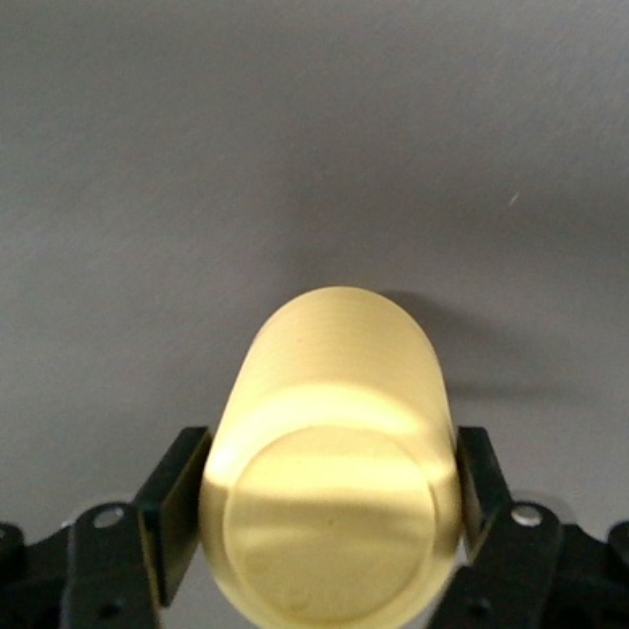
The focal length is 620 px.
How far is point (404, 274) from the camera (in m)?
0.239
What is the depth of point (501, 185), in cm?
23.6
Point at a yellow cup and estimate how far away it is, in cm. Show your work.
Pixel: (330, 493)
Edge pixels: (208, 458), (454, 458)
Apparent size = 454 − 208 = 246 px
Real size ≈ 5.2 cm
Distance from the camera = focal length × real size / apparent size = 620 × 5.2 / 246 = 13.1 cm
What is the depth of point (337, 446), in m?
0.124
